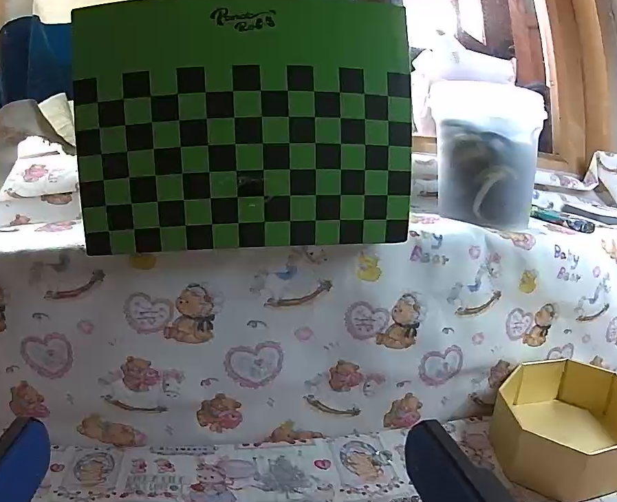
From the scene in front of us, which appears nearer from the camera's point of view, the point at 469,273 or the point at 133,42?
the point at 133,42

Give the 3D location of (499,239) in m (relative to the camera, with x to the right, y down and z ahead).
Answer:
(0.133, -0.011, 0.272)

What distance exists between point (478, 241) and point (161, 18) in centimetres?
22.9

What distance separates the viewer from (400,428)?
0.927 ft

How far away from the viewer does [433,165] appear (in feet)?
1.231

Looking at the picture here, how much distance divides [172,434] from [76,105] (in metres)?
0.210

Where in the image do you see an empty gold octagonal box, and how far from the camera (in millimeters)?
(564, 431), 265 millimeters

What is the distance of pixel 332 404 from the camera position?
0.274m

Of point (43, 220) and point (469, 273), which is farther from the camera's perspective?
point (43, 220)

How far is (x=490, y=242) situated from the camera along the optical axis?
0.889 ft

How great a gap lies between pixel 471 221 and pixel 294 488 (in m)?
0.219

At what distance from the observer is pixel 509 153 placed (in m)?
0.276

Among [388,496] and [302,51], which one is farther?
[388,496]

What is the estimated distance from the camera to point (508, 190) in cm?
28.6

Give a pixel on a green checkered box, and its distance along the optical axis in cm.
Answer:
(241, 128), 19.7 cm

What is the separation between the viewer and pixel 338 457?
25.2cm

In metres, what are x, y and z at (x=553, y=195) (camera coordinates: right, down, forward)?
(0.270, -0.066, 0.404)

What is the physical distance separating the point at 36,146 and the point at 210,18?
23.1 cm

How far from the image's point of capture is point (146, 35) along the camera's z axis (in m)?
0.174

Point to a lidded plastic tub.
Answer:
(488,155)
